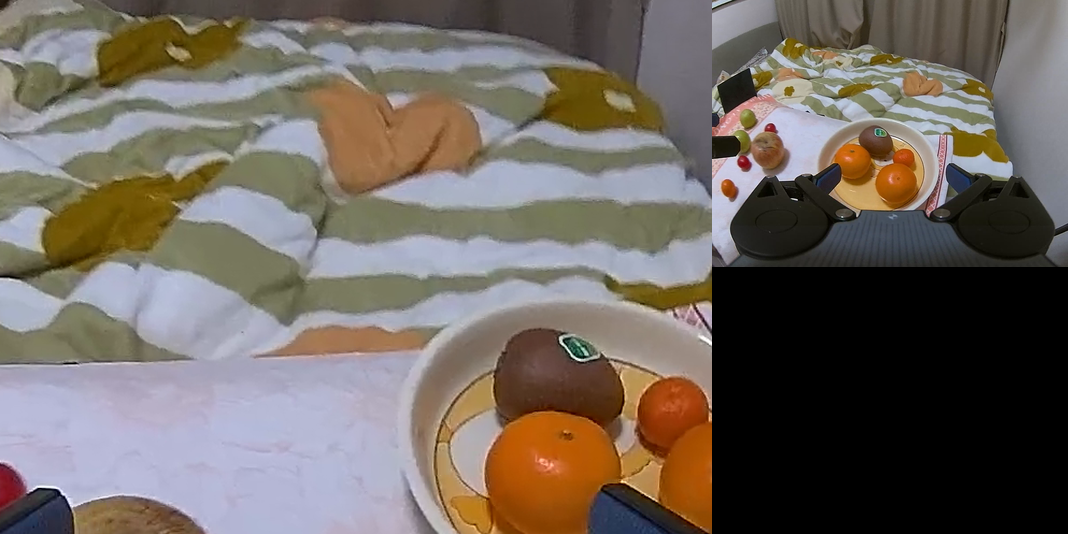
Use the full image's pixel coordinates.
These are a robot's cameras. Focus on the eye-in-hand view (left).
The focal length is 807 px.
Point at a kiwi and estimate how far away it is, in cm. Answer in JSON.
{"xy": [557, 374], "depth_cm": 35.2}
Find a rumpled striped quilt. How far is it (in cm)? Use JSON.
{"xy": [138, 186], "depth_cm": 83.6}
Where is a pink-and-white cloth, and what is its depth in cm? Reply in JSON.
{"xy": [288, 424], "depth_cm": 37.9}
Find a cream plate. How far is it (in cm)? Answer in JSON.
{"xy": [439, 379], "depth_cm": 37.5}
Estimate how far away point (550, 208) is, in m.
0.87
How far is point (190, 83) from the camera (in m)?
1.08
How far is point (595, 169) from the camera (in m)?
0.93
